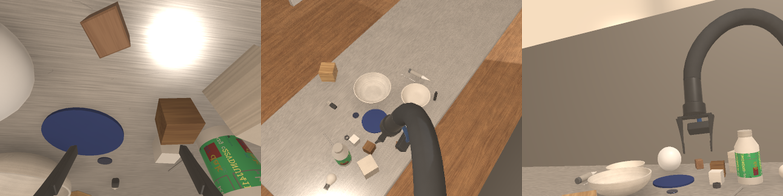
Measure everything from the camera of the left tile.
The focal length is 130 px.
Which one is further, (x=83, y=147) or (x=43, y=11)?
(x=83, y=147)

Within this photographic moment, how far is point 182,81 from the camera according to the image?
0.12m

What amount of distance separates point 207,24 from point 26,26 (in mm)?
123

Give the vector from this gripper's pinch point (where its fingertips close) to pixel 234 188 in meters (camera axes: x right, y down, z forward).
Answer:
(0.100, 0.052, 0.037)

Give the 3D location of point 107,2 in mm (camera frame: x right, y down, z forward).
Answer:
(-14, -58, 78)

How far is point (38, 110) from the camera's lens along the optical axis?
135 mm

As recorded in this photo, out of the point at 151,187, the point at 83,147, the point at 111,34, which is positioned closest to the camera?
the point at 111,34

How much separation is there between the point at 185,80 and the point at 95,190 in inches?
13.90

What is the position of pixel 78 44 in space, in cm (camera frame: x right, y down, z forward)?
(-3.8, -3.9, 9.4)

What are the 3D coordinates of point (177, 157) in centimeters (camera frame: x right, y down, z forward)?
(5.9, 7.4, 16.0)

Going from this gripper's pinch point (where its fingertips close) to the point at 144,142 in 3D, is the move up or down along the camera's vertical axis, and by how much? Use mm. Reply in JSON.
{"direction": "down", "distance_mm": 31}

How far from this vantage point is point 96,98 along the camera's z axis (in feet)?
0.42

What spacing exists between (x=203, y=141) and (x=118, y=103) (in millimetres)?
123

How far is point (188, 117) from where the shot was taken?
0.367 ft

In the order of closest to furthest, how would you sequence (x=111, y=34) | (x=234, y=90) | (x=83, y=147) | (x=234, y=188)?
(x=111, y=34) → (x=234, y=90) → (x=234, y=188) → (x=83, y=147)

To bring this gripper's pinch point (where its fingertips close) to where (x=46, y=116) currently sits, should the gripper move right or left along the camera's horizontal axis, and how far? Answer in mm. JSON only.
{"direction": "left", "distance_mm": 92}

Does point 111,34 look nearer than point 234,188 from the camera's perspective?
Yes

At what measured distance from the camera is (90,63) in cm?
10.4

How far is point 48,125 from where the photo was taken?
0.15 m

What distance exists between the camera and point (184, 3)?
0.263 feet

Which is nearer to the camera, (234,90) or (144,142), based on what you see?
(234,90)

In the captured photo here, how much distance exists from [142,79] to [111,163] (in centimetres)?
18.0

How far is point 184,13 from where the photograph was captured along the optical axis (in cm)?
8.4

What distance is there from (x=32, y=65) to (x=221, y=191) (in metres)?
0.20

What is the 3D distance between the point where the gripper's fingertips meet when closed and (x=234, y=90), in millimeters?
92

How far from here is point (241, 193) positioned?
0.384ft

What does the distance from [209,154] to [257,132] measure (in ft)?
0.27
